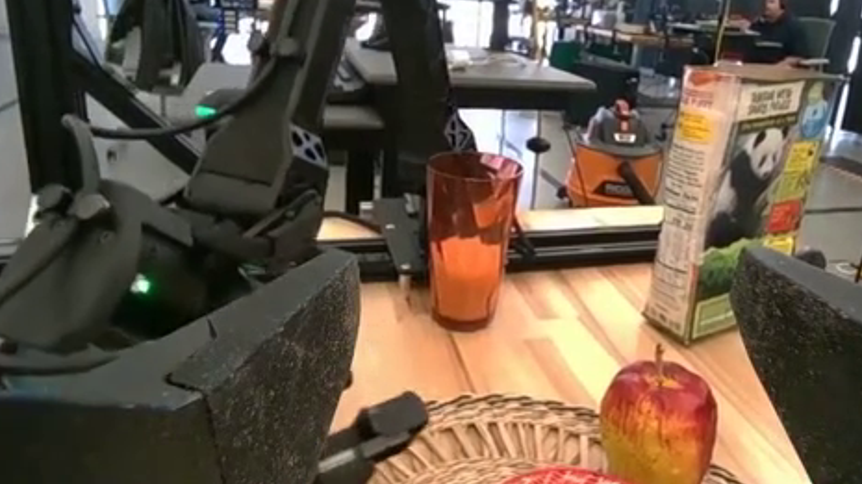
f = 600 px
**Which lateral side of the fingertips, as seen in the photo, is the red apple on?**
right

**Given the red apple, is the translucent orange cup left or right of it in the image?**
left

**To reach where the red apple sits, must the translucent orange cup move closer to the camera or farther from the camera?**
closer

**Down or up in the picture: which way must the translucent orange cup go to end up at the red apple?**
down

